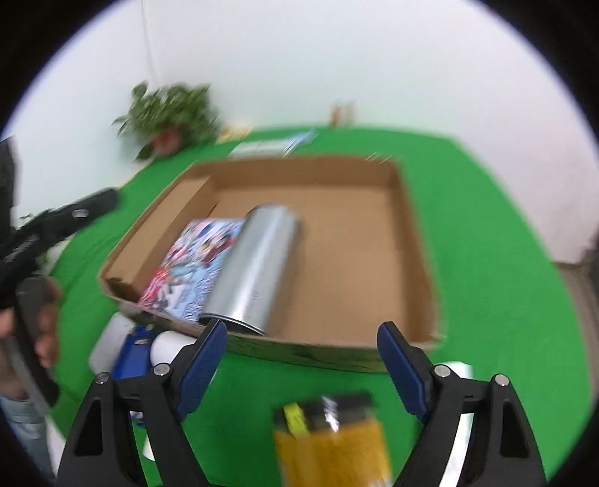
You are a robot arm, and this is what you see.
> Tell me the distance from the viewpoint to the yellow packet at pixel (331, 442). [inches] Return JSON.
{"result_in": 4.1}
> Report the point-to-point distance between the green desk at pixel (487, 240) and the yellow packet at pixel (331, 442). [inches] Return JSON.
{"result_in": 15.3}
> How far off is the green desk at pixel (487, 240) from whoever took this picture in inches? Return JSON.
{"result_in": 11.8}
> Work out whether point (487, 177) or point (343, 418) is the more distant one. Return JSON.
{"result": "point (487, 177)"}
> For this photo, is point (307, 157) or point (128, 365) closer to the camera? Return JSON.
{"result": "point (128, 365)"}
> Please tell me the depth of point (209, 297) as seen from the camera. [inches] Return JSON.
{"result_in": 7.6}
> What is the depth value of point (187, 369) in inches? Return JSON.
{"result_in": 2.7}
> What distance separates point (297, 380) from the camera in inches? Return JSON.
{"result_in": 8.0}
